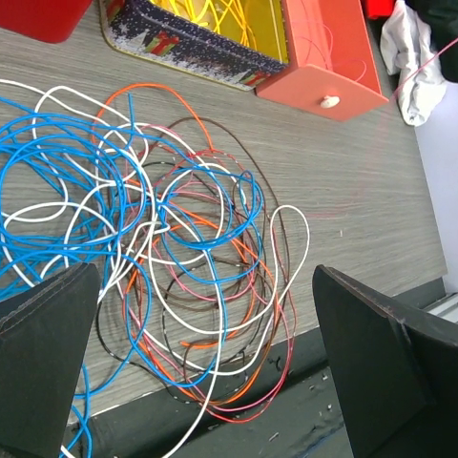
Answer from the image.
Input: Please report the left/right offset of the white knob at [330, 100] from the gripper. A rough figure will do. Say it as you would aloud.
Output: Fourteen centimetres to the right.
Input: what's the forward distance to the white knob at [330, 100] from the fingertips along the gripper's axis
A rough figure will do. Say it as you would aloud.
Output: Thirty-one centimetres.
